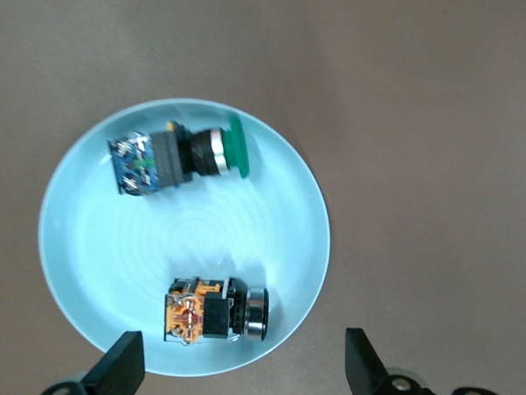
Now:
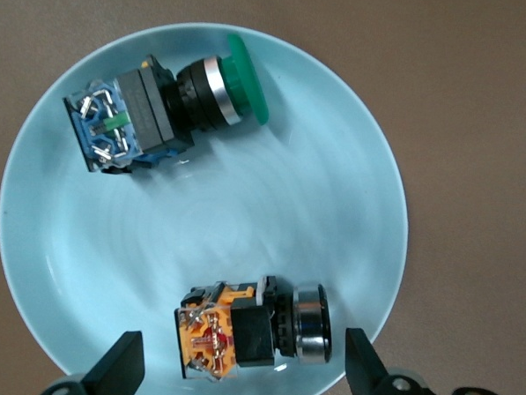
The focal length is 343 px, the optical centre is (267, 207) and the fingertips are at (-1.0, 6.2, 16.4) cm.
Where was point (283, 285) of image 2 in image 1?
[240, 285]
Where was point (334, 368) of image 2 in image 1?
[266, 344]
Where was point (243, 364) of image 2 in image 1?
[206, 335]
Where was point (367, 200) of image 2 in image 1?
[306, 235]
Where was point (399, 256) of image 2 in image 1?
[321, 275]
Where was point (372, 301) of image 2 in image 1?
[299, 303]
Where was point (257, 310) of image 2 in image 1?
[222, 302]
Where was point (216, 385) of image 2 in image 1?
[186, 348]
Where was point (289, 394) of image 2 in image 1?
[233, 358]
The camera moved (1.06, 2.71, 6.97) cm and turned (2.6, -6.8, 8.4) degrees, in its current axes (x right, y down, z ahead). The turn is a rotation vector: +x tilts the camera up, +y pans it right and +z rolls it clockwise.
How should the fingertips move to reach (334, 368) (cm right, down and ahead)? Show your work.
Same point in image 1: (266, 344)
Lens distortion: small
With the camera's turn undone = (266, 344) rotated by (-2.6, 6.8, -8.4) degrees = (329, 359)
Disparity in y = 359 - 368 = -9 px, too small to triangulate
Depth ≈ 15.9 cm
Right of the camera = (x - centre x) * depth / focal length = (334 - 267) * 15.9 / 343 = 3.1 cm
Down from the camera = (y - centre y) * depth / focal length = (368 - 207) * 15.9 / 343 = 7.5 cm
Offset = (right, down, depth) - fingertips = (3.1, 7.5, 15.9) - (-1.0, 6.2, 16.4) = (4.1, 1.3, -0.5) cm
Would the fingertips close on that exact spot? maybe
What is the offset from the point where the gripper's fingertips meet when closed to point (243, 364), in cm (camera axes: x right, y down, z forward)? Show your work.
Same point in image 1: (206, 335)
Lens distortion: small
With the camera's turn undone = (206, 335) rotated by (-2.6, 6.8, -8.4) degrees = (267, 356)
Disparity in x = 267 - 243 = 24 px
Pixels from centre = 267 - 267 = 0 px
Depth = (focal length * move right - pixels from centre * move ahead) / disparity = (343 * 1.06 - 0 * 6.97) / 24 = (363.58 - 0) / 24 = 363.58 / 24 = 15.1 cm
Right of the camera = (x - centre x) * depth / focal length = (243 - 267) * 15.1 / 343 = -1.1 cm
Down from the camera = (y - centre y) * depth / focal length = (364 - 207) * 15.1 / 343 = 6.9 cm
Offset = (right, down, depth) - fingertips = (-1.1, 6.9, 15.1) - (-1.0, 6.2, 16.4) = (-0.1, 0.7, -1.3) cm
Would the fingertips close on that exact spot? yes
